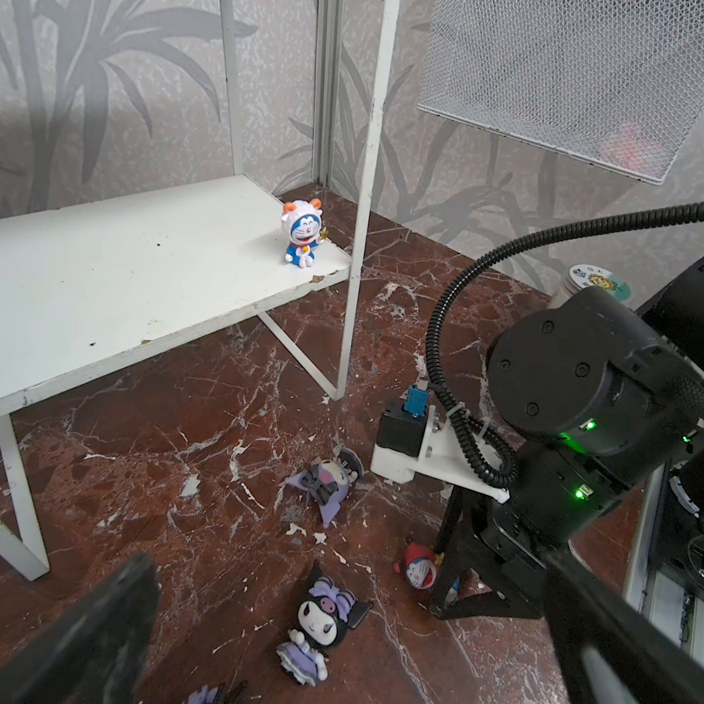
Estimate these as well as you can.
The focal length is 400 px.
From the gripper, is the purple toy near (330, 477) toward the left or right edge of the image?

left

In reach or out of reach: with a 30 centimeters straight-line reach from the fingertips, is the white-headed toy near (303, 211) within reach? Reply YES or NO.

YES

